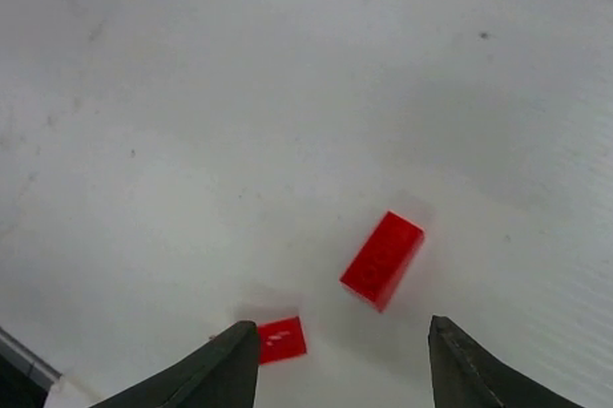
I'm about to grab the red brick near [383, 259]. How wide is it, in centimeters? 1.8
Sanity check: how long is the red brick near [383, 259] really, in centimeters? 3.2
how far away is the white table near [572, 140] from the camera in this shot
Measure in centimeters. 17.8
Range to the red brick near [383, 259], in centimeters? 18.9
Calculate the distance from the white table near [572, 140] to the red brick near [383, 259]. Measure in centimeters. 7.7
